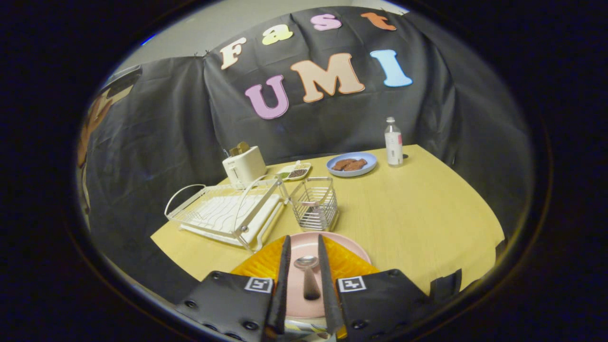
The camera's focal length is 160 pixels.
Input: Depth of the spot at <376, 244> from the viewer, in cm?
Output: Approximately 27.0 cm.
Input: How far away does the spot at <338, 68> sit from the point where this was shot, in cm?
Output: I'd estimate 66.2 cm.
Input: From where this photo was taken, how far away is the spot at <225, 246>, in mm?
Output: That's 358 mm.
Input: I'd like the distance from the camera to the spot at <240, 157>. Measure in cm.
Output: About 62.1 cm from the camera.
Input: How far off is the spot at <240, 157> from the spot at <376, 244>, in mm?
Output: Estimated: 612 mm.
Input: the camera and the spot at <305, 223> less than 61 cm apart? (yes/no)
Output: yes
